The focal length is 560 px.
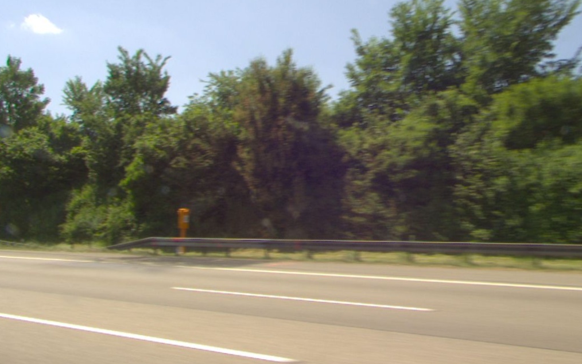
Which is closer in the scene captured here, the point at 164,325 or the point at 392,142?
the point at 164,325

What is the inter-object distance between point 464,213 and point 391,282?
1153 centimetres

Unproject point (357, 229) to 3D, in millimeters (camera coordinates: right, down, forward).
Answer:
(3141, 2138, 25878)

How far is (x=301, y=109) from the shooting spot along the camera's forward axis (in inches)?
1156

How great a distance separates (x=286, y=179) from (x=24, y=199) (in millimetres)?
23244

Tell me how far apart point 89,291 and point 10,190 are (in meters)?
36.7

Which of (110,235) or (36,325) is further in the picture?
(110,235)

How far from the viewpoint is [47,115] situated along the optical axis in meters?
49.0

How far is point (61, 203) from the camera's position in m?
42.4

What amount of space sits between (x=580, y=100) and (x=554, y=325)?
681 inches

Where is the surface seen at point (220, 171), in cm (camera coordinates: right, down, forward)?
(-384, -55, 3227)

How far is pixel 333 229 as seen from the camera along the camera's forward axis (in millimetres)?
26804

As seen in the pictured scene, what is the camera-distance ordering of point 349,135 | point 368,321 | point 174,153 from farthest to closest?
point 174,153 > point 349,135 > point 368,321

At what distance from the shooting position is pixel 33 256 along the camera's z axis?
2385cm

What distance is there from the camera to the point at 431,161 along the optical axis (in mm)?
24291

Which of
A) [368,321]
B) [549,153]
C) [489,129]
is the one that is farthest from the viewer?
[489,129]

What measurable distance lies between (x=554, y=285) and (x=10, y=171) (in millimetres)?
40558

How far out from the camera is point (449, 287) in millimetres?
11631

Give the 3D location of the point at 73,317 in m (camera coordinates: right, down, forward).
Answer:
(-3.31, 2.01, 8.99)

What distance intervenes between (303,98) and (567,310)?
2212cm

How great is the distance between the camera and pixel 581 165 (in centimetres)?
2003

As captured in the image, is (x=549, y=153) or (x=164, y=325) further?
(x=549, y=153)

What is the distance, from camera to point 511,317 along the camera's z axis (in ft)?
26.4
